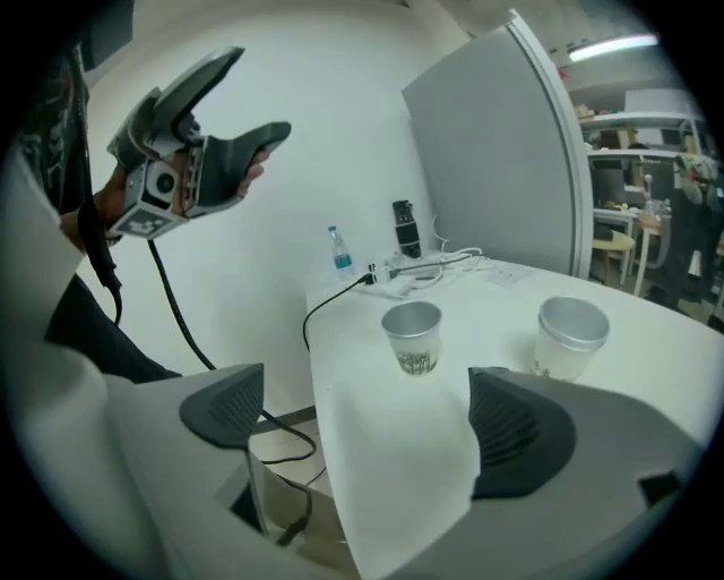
Distance of the wall-side cup at column 413, row 337 from the lens? A rough figure will do.

About 173 millimeters from the camera.

Tell me the distance from the viewpoint to the spot at pixel column 459, row 364. A rough figure will do.

206 millimeters.

Check which of the spot at pixel column 520, row 291 and the spot at pixel column 363, row 280 is farther from the camera.

That would be the spot at pixel column 363, row 280.

How far is the spot at pixel column 455, row 377 from where the picture was taken? A rough figure will do.

The depth is 190 millimeters.

distance from camera to the spot at pixel column 217, row 351? A rough figure will do.

618 millimeters.

Which of the spot at pixel column 343, row 424 and the spot at pixel column 364, row 240 is the camera farther from?

The spot at pixel column 364, row 240 is further.

